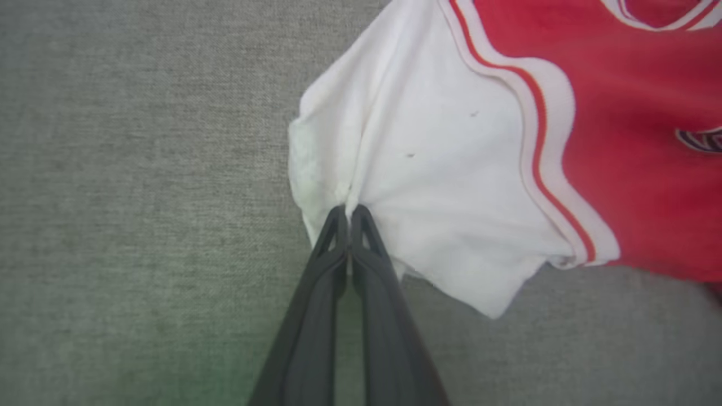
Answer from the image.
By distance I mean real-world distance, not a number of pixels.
As the crow flies, pixel 637,320 to pixel 507,317 is six centimetres.
The distance between the lens and pixel 507,317 is eleven centimetres.
Between pixel 398,154 and pixel 443,181, the distance is two centimetres.
Pixel 443,181 lies at roughly eleven centimetres from the camera.
The camera is separated from pixel 637,320 by eleven centimetres.
The actual distance between pixel 143,274 and pixel 146,47 is close to nine centimetres.
